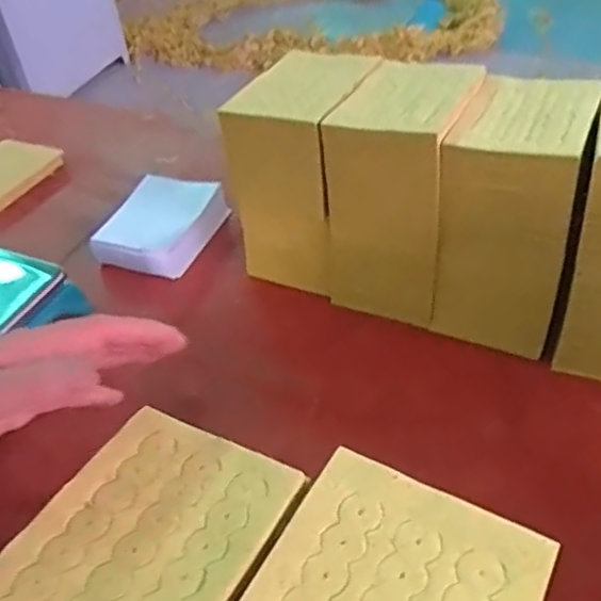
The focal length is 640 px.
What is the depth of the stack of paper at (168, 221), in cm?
86.0
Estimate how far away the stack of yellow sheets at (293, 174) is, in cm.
76.4
